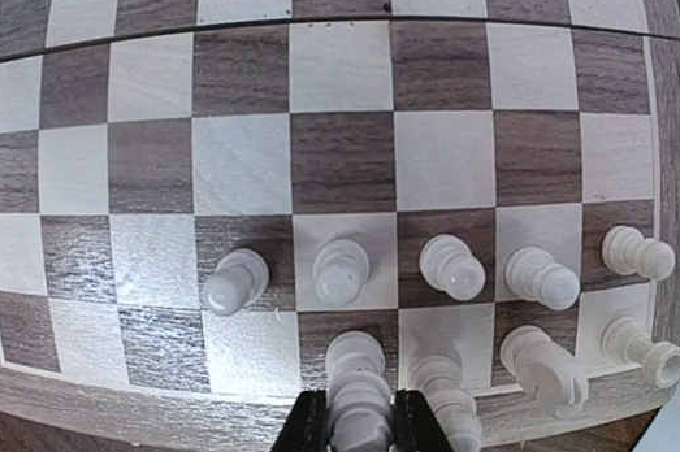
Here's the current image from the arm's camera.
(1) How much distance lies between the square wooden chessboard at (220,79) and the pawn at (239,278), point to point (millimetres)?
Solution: Best guess: 60 millimetres.
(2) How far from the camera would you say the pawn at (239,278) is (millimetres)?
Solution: Depth: 108 millimetres.
